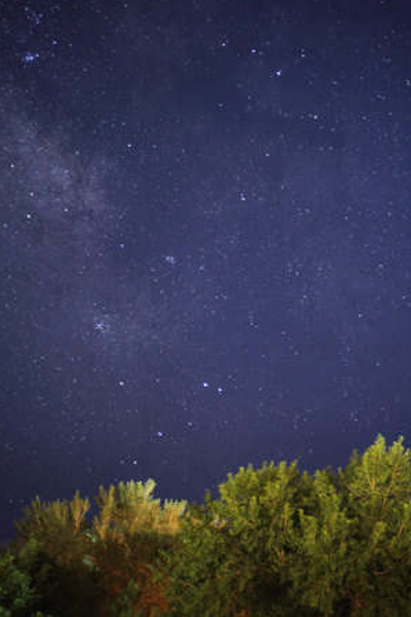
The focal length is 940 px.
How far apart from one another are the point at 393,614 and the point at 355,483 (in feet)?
16.1

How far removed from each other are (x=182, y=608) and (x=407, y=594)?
8456 mm

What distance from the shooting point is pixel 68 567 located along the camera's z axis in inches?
2036

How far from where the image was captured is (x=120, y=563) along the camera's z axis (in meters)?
54.8

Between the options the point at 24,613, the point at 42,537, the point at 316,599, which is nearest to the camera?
the point at 316,599

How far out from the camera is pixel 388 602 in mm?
31041

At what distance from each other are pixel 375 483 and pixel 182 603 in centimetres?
843

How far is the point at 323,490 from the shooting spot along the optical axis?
33644mm

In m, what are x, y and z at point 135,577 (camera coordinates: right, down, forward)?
(-4.04, 15.67, 54.28)

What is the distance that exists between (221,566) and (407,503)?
7.02 m

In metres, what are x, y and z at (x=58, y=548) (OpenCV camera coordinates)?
(-9.38, 15.41, 59.73)

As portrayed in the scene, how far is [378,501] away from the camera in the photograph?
3313 centimetres

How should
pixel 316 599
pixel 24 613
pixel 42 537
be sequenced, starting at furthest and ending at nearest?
pixel 42 537
pixel 24 613
pixel 316 599

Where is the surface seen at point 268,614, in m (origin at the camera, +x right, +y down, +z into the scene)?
(2.16, 10.61, 32.33)

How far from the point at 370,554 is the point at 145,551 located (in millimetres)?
26123

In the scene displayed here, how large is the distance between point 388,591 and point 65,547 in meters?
32.7

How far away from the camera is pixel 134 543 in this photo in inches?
2200

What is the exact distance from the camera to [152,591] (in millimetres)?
53791

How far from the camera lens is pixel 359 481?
3381 centimetres

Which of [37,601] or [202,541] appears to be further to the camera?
[37,601]

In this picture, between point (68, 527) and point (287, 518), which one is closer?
point (287, 518)

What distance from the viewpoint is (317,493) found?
112 ft

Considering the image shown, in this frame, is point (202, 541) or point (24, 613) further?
point (24, 613)
